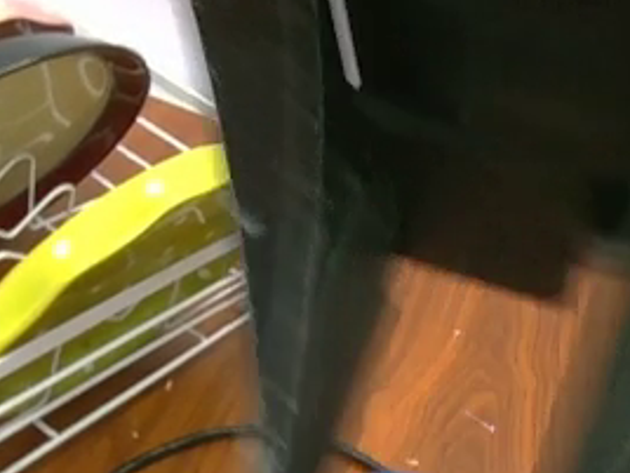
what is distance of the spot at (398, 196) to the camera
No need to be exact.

Measured from the camera, the spot at (398, 196) is 18 centimeters away.

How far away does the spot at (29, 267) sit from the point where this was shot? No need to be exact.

Measured from the camera, the spot at (29, 267) is 39 centimeters away.

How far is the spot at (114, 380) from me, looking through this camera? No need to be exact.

Along the camera's viewing axis, the spot at (114, 380) is 55 centimeters out.

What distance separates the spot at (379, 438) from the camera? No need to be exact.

In camera coordinates, the spot at (379, 438) has a depth of 55 centimeters.

